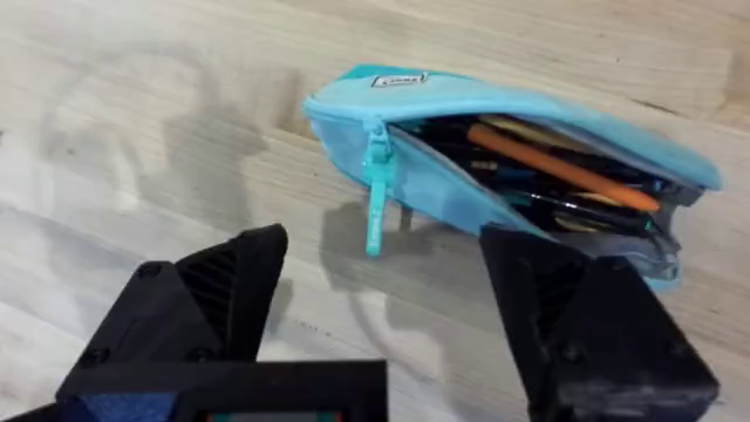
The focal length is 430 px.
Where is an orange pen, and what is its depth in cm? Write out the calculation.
Pixel: (563, 164)
Opposite edges: (469, 130), (658, 209)
Apparent size = √((658 - 469)² + (209 - 130)²) = 205 px
Actual size ≈ 11.3 cm
Distance from the camera = focal length × actual size / apparent size = 430 × 11.3 / 205 = 23.7 cm
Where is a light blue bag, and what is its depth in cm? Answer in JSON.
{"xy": [411, 89], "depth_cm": 24.2}
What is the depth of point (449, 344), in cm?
31.4
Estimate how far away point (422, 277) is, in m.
0.315
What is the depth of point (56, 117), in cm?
36.7
